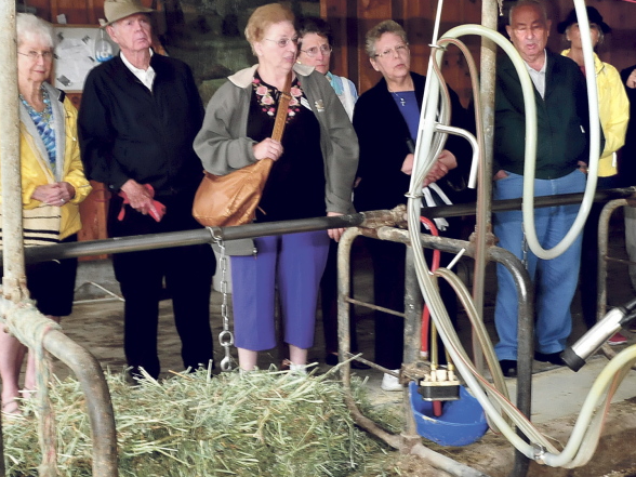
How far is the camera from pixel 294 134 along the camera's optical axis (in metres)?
3.79

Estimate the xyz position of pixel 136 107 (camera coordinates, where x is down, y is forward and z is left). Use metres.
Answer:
(-0.52, 3.78, 0.72)

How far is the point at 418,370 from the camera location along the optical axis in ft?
9.25

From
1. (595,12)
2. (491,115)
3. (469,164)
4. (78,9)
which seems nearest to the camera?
(491,115)

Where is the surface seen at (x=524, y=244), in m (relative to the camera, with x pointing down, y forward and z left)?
(0.03, 3.74, -0.83)

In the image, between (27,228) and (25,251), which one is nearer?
(25,251)

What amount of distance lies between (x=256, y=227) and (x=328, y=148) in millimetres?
1049

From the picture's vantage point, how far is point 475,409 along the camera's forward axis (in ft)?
10.1

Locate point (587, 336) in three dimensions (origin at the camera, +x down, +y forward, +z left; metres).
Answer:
(0.21, 1.96, -0.57)

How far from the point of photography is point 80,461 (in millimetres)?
2617

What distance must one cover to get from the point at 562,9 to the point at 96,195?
14.2 ft

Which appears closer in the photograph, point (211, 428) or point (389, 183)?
point (211, 428)

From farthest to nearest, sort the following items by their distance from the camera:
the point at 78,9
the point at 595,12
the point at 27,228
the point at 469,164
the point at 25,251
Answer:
the point at 78,9 > the point at 595,12 > the point at 469,164 > the point at 27,228 > the point at 25,251

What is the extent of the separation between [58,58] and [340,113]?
268 centimetres

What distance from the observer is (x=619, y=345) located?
13.8ft

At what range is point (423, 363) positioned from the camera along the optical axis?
9.28 ft

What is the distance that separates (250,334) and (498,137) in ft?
4.51

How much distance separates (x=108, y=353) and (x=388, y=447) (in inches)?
87.5

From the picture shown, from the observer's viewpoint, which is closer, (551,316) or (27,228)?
(27,228)

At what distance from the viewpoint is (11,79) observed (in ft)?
7.26

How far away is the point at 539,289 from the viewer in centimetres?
423

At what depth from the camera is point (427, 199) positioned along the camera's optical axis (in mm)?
3979

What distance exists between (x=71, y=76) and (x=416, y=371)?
12.7 ft
